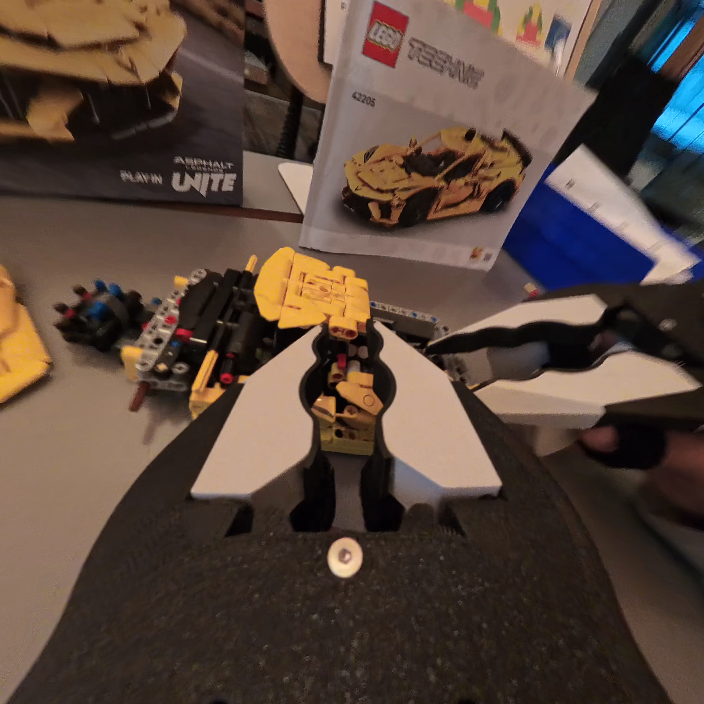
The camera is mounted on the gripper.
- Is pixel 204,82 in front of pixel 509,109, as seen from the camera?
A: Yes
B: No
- A
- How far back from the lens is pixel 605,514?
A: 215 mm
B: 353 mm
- A
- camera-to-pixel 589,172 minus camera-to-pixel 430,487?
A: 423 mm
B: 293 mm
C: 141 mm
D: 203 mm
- A
